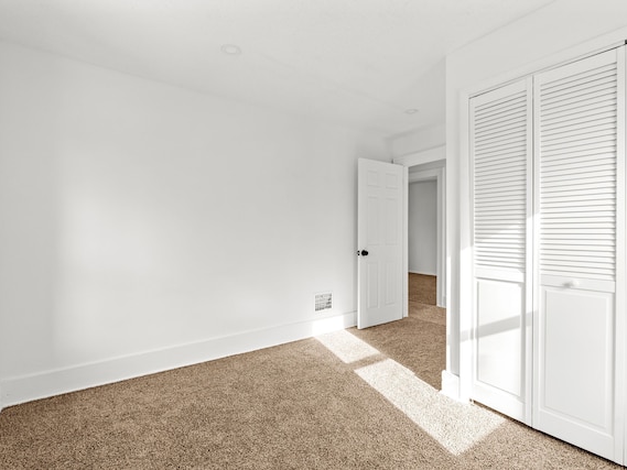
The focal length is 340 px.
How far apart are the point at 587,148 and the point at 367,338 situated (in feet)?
8.88

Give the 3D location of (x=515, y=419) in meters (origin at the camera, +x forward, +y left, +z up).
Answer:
(2.12, -1.27, -1.17)

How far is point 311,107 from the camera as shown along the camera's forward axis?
11.5 ft

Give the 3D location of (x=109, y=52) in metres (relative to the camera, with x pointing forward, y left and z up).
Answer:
(2.46, 1.48, 1.33)

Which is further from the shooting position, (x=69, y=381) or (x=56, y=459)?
(x=69, y=381)

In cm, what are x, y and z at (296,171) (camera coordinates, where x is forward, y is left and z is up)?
(376, 18, 71)

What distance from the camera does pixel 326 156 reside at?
400 centimetres

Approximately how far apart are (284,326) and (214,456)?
1.87 meters

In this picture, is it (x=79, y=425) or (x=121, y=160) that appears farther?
(x=121, y=160)

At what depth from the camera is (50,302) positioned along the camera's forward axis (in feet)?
8.14

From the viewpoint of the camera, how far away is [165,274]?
2.97 meters

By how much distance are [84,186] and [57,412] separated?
159 centimetres

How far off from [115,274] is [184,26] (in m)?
1.91

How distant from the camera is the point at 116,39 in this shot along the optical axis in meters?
2.30

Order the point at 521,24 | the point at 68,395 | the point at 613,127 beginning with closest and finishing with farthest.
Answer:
the point at 613,127 → the point at 521,24 → the point at 68,395

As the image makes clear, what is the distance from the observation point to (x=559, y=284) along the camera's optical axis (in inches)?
74.8

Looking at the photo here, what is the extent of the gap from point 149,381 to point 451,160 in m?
2.91

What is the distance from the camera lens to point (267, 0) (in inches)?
75.5

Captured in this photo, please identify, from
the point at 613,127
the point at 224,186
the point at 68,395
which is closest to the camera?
the point at 613,127

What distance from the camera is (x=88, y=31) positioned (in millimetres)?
2213

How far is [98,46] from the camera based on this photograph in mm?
2393

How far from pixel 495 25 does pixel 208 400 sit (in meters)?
3.14

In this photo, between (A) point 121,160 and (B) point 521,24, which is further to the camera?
(A) point 121,160
